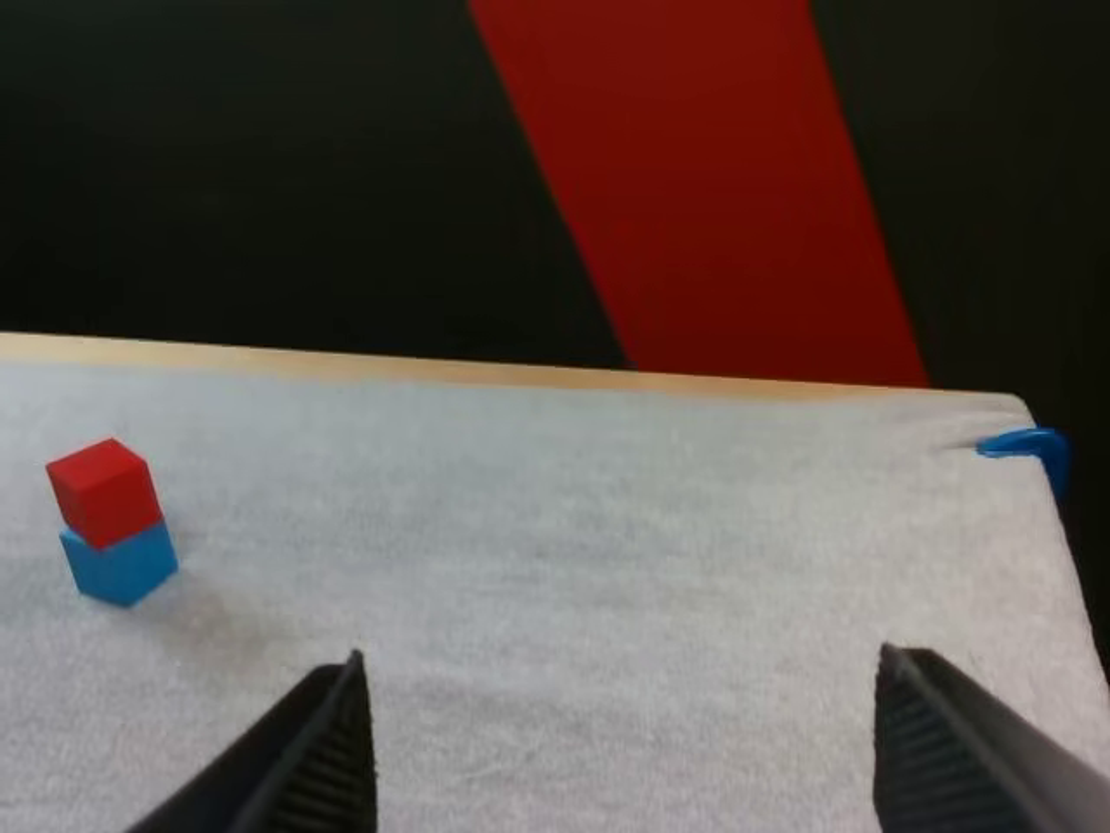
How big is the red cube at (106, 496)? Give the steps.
Real size ≈ 5.2 cm
Opposite edges: (86, 447), (124, 537)
Size in pixels = √((124 - 86)² + (537 - 447)²) = 98 px
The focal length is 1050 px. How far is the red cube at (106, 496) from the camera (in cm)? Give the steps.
Depth = focal length × real size / size in pixels = 1050 × 5.2 / 98 = 55.7 cm
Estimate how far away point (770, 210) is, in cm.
99.0
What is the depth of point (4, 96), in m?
1.066
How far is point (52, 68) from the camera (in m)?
1.042
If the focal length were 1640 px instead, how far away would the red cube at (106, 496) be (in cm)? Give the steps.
Depth = focal length × real size / size in pixels = 1640 × 5.2 / 98 = 87.0 cm
